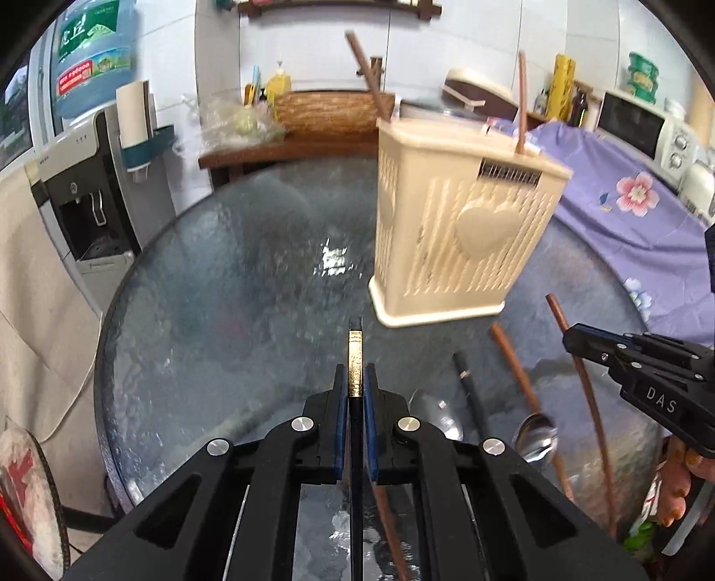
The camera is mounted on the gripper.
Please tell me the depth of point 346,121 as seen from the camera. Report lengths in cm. approximately 64.0cm
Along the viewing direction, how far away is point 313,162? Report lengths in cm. approximately 54.8cm
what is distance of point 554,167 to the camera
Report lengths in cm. approximately 13.7cm
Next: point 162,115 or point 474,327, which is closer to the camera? point 474,327
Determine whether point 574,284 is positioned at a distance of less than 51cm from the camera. yep
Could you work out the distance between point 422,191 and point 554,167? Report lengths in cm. approximately 10.3cm
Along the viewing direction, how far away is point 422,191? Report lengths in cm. approximately 14.6cm
